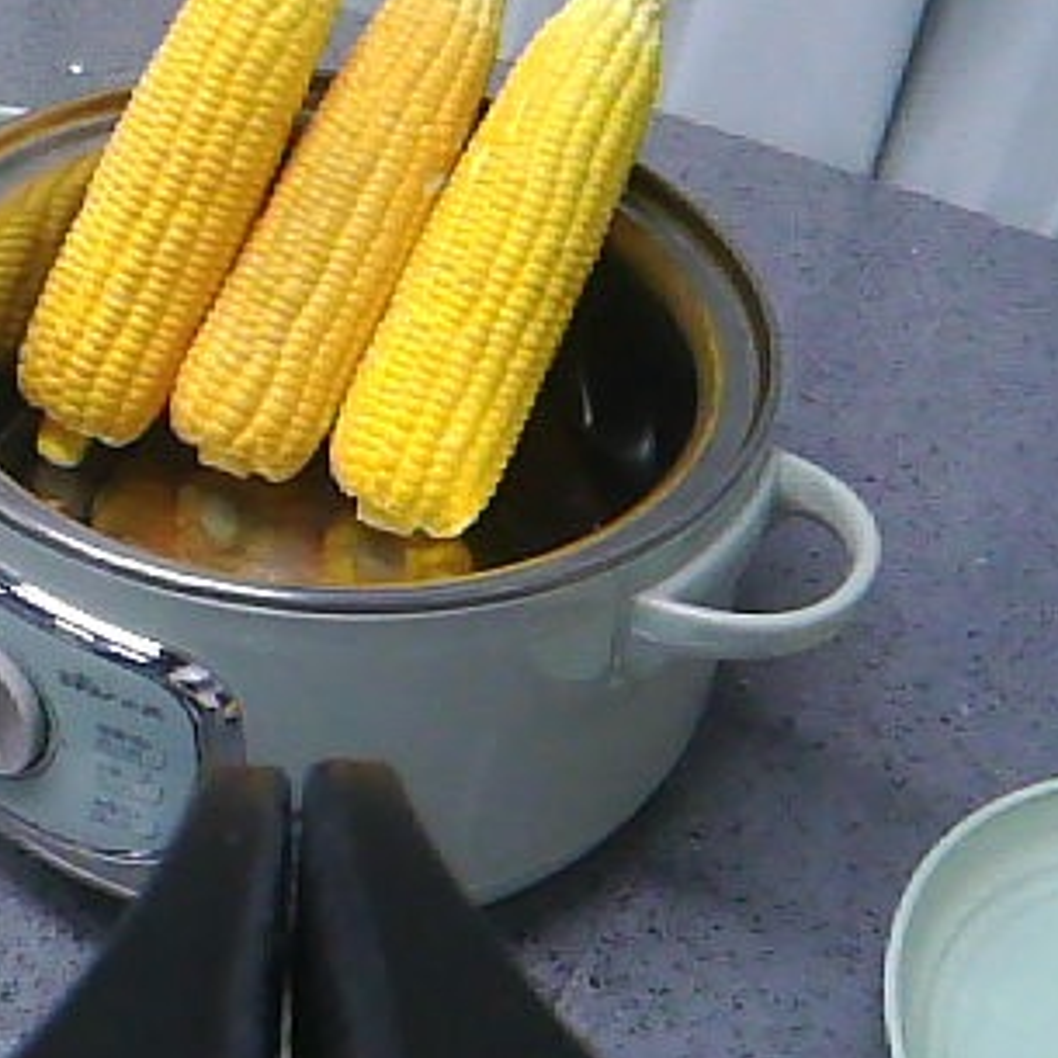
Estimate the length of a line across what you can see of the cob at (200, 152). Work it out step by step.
Physical span ≈ 4.7 cm
Endpoints: (121, 115), (268, 185)
Span in pixels = √((268 − 121)² + (185 − 115)²) = 163 px
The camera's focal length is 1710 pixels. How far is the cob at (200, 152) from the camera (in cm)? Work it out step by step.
Depth = focal length × physical span ÷ span in pixels = 1710 × 4.7 ÷ 163 = 49.3 cm
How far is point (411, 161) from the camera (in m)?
0.488
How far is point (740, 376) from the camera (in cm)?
44.2
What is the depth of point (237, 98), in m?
0.478
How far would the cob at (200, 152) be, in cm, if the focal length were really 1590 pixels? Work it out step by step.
Depth = focal length × physical span ÷ span in pixels = 1590 × 4.7 ÷ 163 = 45.8 cm
